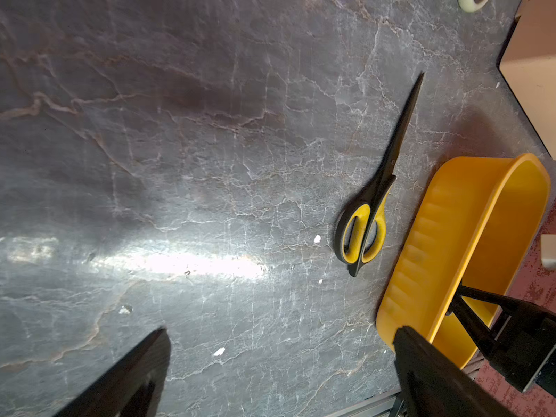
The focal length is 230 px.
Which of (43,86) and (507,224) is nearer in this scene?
(43,86)

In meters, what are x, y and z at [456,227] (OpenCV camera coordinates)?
(0.168, 0.017, 0.218)

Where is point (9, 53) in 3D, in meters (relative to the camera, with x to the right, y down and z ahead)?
(-0.106, -0.058, 0.094)

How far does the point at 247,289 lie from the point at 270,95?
131 millimetres

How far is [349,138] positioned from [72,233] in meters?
0.187

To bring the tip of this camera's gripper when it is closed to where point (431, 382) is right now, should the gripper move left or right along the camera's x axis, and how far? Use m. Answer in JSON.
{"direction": "right", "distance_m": 0.046}

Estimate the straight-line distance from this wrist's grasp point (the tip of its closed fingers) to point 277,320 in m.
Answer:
0.120

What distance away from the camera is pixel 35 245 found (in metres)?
0.115

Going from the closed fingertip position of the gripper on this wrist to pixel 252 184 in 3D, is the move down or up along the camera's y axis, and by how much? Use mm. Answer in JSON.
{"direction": "up", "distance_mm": 65}

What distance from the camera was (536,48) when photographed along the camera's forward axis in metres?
0.228

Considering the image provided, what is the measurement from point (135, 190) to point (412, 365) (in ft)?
0.478

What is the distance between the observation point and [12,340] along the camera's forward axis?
0.121m

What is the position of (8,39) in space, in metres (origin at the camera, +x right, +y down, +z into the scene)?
(-0.105, -0.062, 0.093)

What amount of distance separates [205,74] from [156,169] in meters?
0.056

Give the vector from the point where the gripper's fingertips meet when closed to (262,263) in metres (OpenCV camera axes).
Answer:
(-0.013, -0.010, 0.087)

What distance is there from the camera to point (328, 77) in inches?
6.43

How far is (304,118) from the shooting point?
16.4cm

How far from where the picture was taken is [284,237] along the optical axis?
185 mm

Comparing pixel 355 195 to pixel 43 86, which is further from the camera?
pixel 355 195

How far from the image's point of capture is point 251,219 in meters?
0.167

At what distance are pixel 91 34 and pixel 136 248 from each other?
0.099 meters

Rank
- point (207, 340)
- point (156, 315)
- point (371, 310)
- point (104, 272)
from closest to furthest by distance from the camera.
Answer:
point (104, 272) < point (156, 315) < point (207, 340) < point (371, 310)

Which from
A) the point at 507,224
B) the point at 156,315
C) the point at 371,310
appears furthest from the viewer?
the point at 507,224

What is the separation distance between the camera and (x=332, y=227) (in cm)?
20.7

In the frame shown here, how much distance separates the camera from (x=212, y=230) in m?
0.156

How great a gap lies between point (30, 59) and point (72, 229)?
0.071 m

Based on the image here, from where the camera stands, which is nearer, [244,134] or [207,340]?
[244,134]
